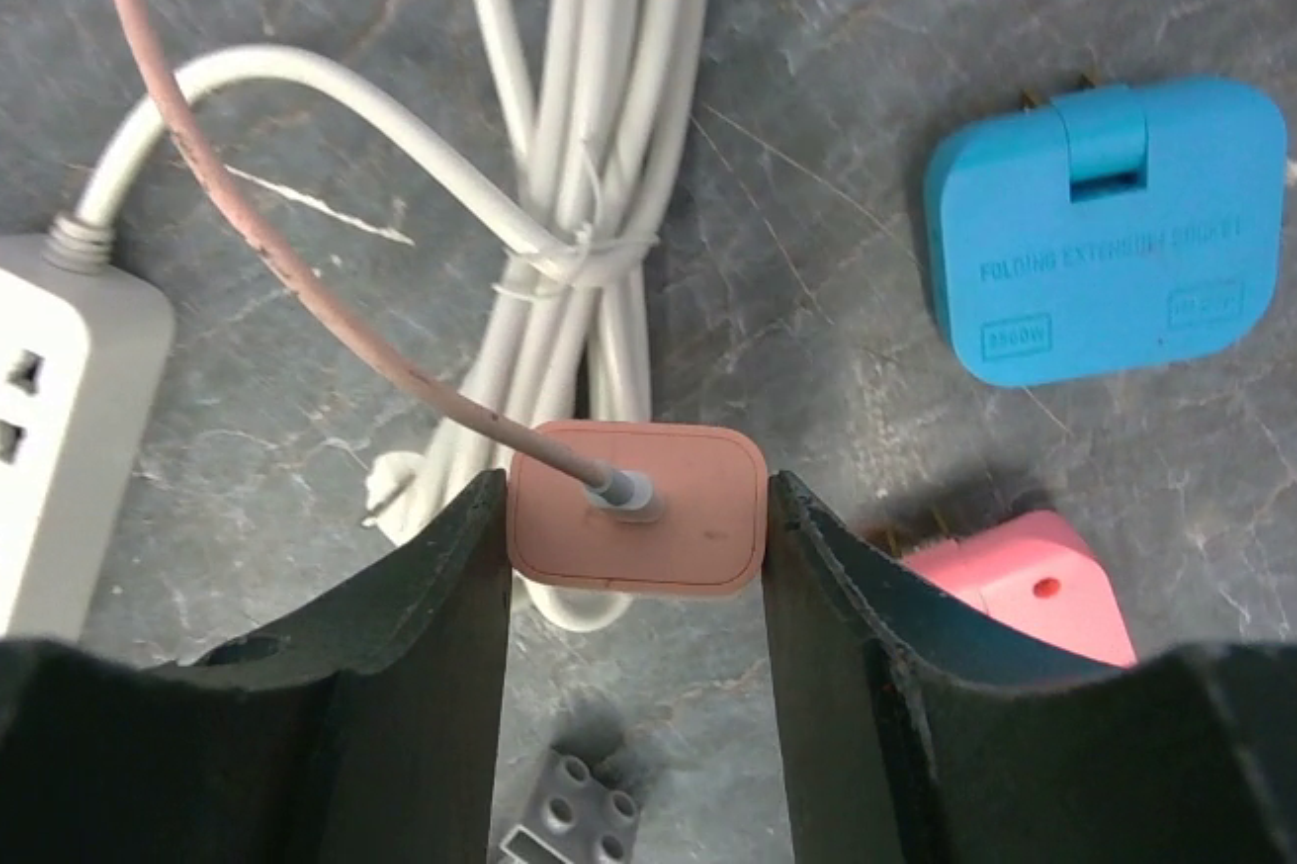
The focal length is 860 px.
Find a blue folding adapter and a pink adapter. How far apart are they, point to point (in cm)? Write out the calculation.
Blue folding adapter: pixel (1106, 196), depth ≈ 16.7 cm
Pink adapter: pixel (1023, 572), depth ≈ 17.8 cm
Difference in the image plane ≈ 7.7 cm
Depth difference = 17.8 - 16.7 = 1.1 cm
Straight-line distance = √(difference in the image plane² + depth difference²) = √(7.7² + 1.1²) = 7.8 cm
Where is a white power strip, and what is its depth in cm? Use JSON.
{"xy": [28, 345], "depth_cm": 20.1}
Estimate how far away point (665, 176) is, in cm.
18.7
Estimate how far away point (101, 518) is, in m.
0.236
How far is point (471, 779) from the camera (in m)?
0.104
